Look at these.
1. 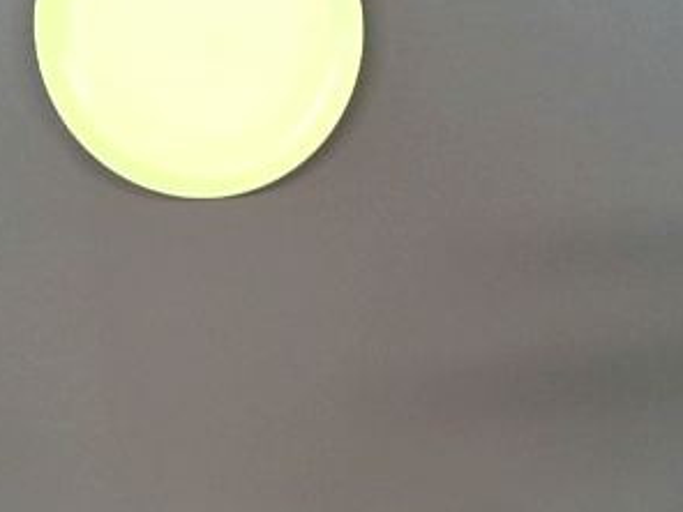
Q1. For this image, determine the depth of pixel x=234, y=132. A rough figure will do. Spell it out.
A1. Five hundred thirty-five millimetres.

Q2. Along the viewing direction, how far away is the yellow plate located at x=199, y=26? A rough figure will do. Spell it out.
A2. Five hundred nineteen millimetres.

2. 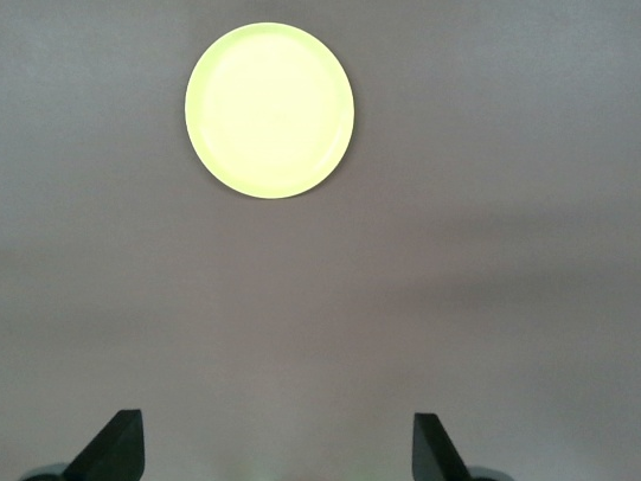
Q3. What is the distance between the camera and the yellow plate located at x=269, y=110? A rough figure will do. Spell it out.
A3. Five hundred nineteen millimetres.

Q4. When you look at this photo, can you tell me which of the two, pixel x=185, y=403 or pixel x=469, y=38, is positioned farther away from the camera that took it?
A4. Pixel x=185, y=403.

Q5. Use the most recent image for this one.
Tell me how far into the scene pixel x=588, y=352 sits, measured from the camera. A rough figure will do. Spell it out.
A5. Six hundred fourteen millimetres.

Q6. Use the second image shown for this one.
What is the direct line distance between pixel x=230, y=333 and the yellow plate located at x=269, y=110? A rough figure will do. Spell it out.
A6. Two hundred eighty-two millimetres.

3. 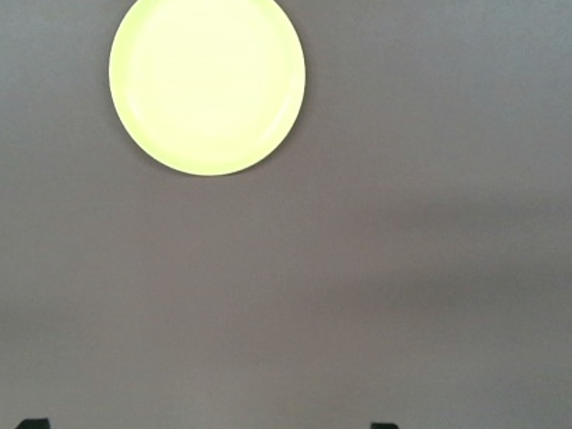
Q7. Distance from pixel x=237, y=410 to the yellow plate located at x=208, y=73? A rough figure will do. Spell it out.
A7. Three hundred seventy-five millimetres.

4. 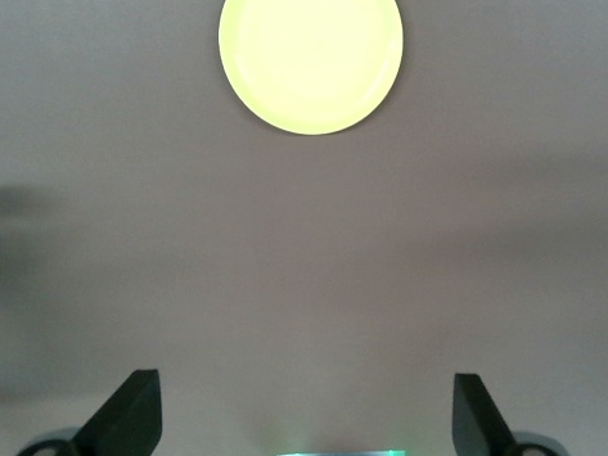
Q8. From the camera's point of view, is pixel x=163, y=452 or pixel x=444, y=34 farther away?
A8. Pixel x=163, y=452.

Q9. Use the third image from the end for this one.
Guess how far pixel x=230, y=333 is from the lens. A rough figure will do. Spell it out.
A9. Five hundred ninety millimetres.

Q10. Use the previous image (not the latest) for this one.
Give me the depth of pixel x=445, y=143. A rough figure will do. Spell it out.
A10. Five hundred sixty-five millimetres.

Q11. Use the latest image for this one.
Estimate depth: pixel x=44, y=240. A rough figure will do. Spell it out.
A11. Six hundred six millimetres.

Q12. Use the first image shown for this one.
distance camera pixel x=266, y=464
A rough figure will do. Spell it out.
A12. Five hundred eighty-nine millimetres.

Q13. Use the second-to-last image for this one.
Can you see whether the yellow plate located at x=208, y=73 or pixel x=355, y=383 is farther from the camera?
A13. Pixel x=355, y=383.

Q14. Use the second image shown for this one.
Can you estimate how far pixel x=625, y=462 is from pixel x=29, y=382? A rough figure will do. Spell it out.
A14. Eight hundred fifty-two millimetres.

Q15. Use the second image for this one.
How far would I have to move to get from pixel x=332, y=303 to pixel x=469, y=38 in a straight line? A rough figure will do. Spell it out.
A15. Three hundred forty-five millimetres.

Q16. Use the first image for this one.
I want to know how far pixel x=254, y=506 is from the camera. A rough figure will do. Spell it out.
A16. Five hundred ninety-five millimetres.

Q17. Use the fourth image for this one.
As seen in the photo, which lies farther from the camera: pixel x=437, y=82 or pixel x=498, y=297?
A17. Pixel x=498, y=297.

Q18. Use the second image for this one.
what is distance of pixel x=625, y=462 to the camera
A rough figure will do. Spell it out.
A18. Six hundred sixty-two millimetres.

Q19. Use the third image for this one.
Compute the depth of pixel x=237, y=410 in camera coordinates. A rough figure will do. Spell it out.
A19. Six hundred sixteen millimetres.

